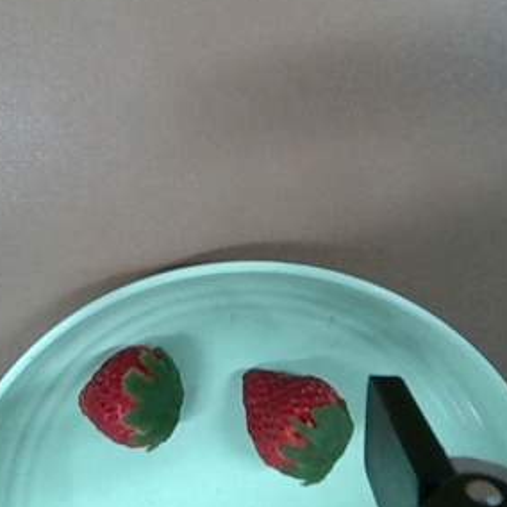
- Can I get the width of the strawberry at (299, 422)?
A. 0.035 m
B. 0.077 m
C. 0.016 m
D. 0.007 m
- A. 0.035 m
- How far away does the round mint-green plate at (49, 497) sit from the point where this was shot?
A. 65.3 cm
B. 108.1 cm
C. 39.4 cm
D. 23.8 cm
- D. 23.8 cm
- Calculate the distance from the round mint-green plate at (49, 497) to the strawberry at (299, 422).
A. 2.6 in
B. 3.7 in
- B. 3.7 in
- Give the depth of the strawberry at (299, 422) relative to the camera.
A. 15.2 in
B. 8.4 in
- B. 8.4 in
